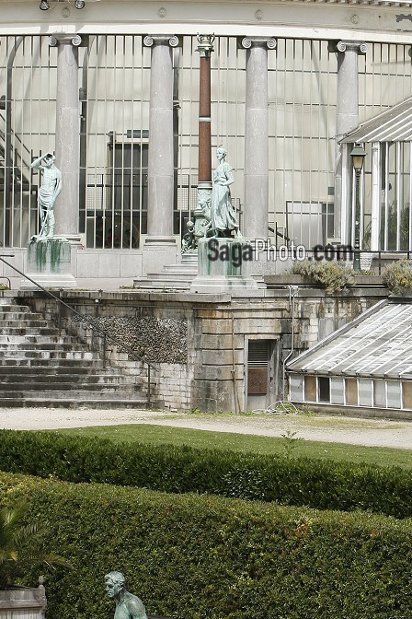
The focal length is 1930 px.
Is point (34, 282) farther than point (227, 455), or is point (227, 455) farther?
point (34, 282)

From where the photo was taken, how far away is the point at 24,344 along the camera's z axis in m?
45.9

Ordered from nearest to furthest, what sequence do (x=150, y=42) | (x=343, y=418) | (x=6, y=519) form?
(x=6, y=519)
(x=343, y=418)
(x=150, y=42)

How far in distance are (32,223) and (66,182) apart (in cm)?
182

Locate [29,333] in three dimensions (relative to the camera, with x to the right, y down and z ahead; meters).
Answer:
(-4.20, 0.58, 46.29)

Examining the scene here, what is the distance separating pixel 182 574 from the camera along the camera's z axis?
23.7 m

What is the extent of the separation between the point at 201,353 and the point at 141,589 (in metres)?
21.2

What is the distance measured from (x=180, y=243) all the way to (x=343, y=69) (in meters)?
7.04

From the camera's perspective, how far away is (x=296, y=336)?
4736 cm

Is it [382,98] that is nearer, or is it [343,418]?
[343,418]

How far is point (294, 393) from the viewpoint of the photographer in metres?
45.9

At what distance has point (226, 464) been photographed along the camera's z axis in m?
25.4

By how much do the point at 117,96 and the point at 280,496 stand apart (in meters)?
32.4

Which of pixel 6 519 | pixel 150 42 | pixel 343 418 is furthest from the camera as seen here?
pixel 150 42

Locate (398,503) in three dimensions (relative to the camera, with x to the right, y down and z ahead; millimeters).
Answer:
(2307, 2318, 23116)

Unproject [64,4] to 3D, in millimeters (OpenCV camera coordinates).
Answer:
(-4022, -8683, 54931)

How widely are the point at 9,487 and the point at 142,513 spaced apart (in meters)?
2.91

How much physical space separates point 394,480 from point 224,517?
2086 mm

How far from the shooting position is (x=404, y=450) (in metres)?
30.2

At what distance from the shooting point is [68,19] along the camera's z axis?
55.1 metres

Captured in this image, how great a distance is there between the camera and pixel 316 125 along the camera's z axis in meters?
56.2

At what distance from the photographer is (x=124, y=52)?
182 feet

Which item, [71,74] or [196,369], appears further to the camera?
[71,74]
